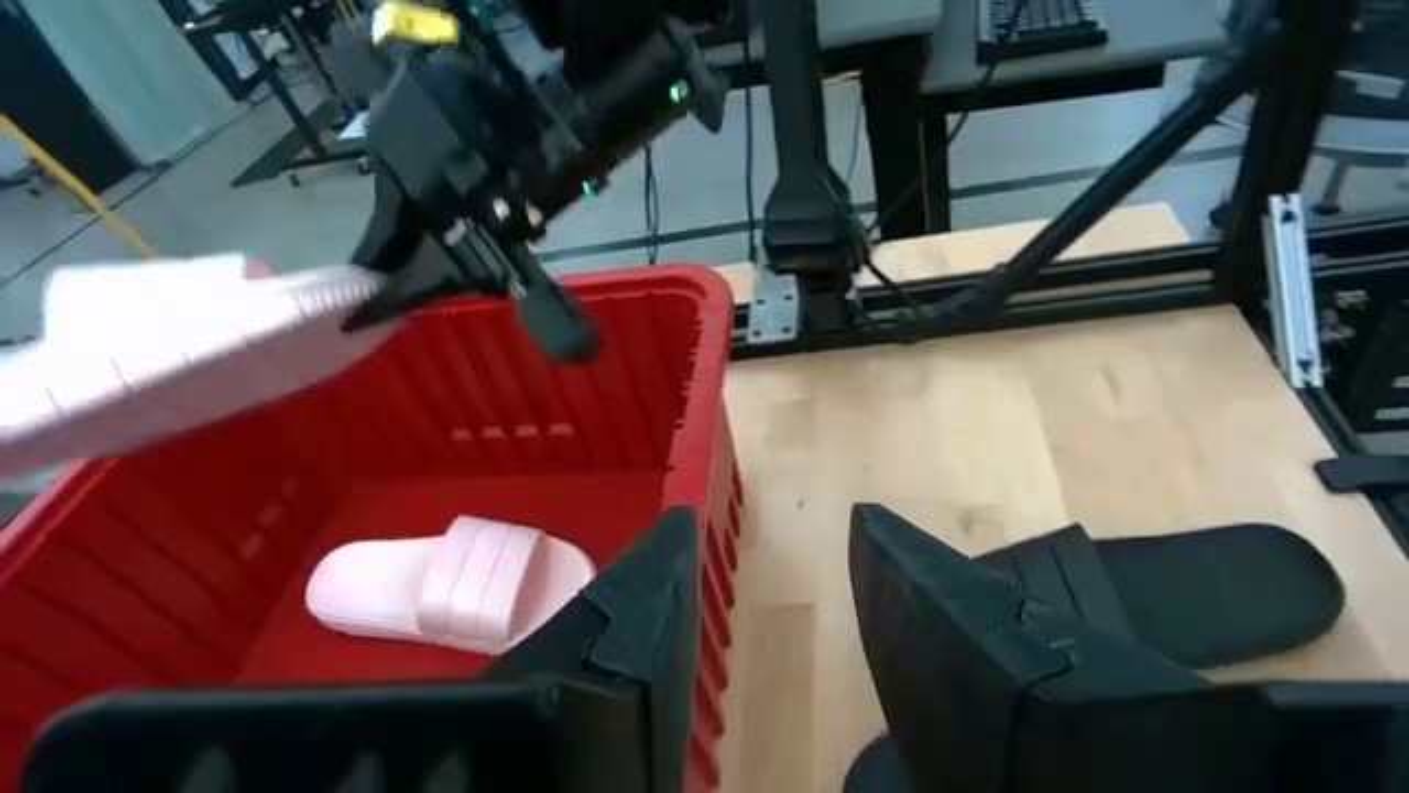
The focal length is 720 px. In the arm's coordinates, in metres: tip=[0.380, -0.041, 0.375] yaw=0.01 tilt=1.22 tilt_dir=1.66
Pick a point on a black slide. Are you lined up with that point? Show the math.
Black slide: at (1225, 593)
Going straight down, the gripper lands: below the picture
Error right in the picture ~ 0.236 m
Error up in the picture ~ 0.178 m
Picture right, in the arm's axes = (cos(yaw), sin(yaw)) = (cos(0.01), sin(0.01)) = (1.000, 0.010)
Picture up, in the arm's axes = (-sin(yaw), cos(yaw)) = (-0.010, 1.000)
Move = error right * picture right + error up * picture up = 0.236 * (1.000, 0.010) + 0.178 * (-0.010, 1.000) = (0.234, 0.180) m
Target = tip + move = (0.380, -0.041) + (0.234, 0.180) = (0.614, 0.139) m
Distance to move = sqrt(0.234**2 + 0.180**2) = 0.295 m
Lined up (within 0.02 m)? 0.295 >= 0.02, so no
